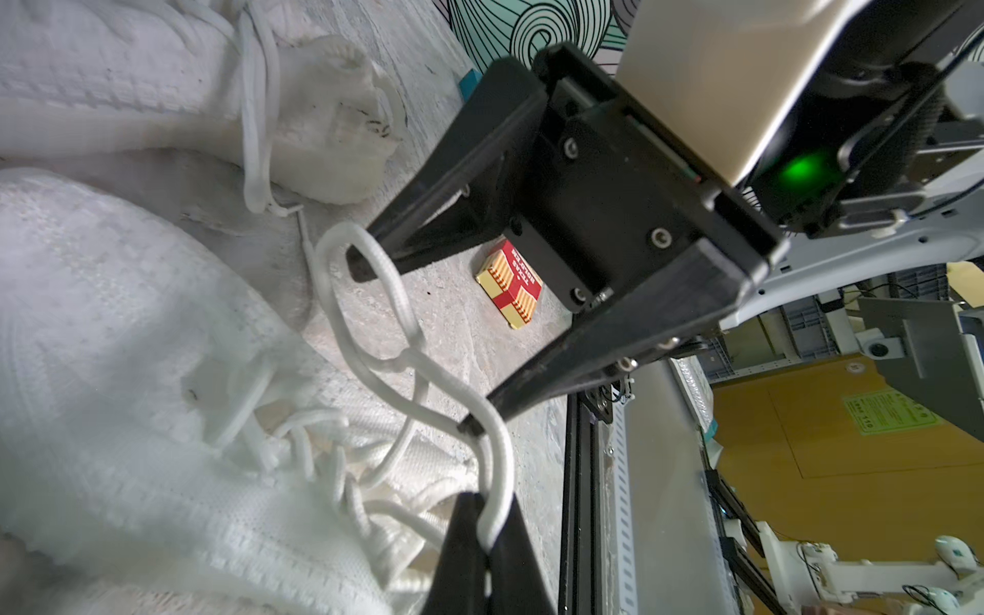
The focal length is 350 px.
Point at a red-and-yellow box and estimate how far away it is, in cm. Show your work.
Position in the image: (507, 276)
Edges: (488, 257), (533, 312)
Size in the image = √((533 - 488)² + (312 - 257)²) = 71 px
Actual size ≈ 7.1 cm
Depth = focal length × actual size / size in the image = 350 × 7.1 / 71 = 35.0 cm
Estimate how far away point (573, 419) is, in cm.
37.6
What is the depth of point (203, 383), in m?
0.12
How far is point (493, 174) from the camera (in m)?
0.13
